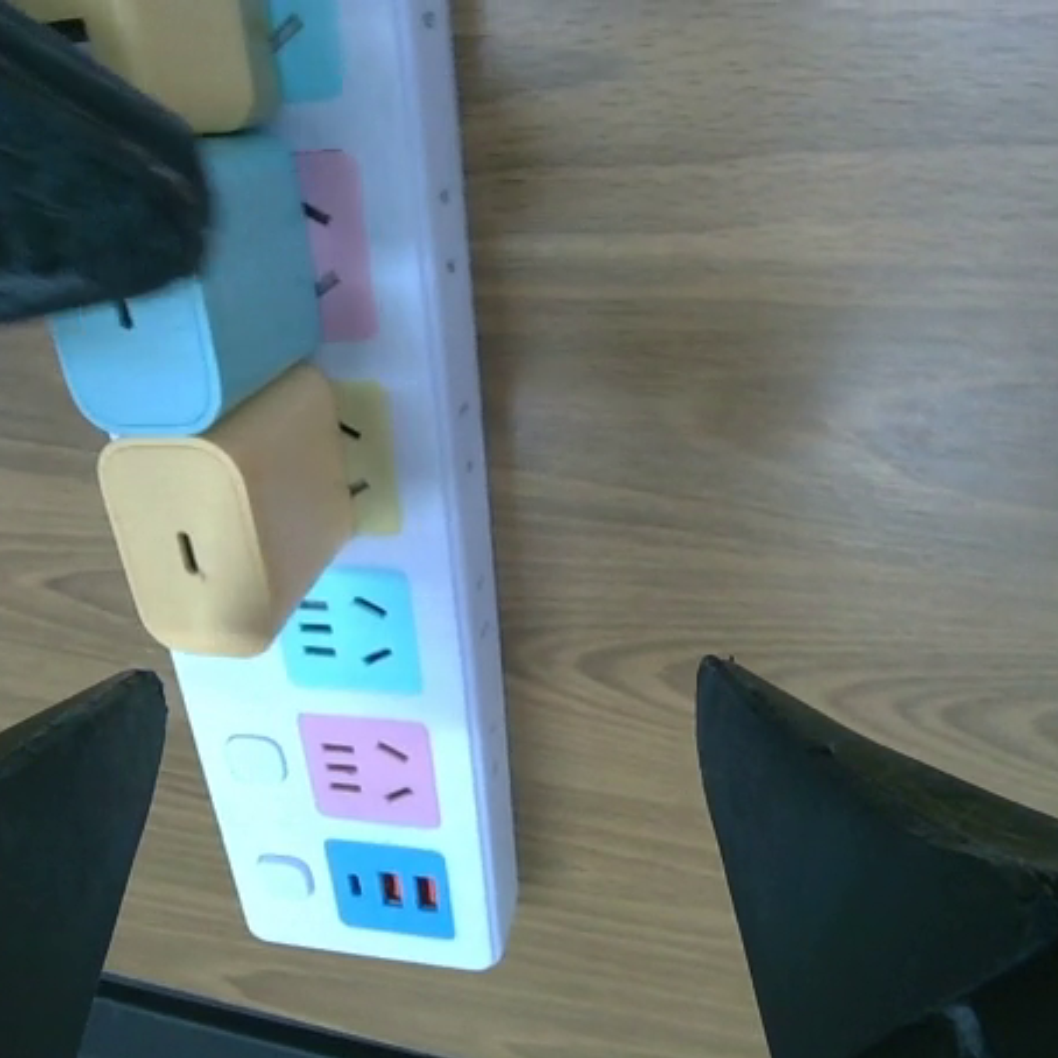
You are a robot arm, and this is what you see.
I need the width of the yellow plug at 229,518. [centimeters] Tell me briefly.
4.5 cm or so.

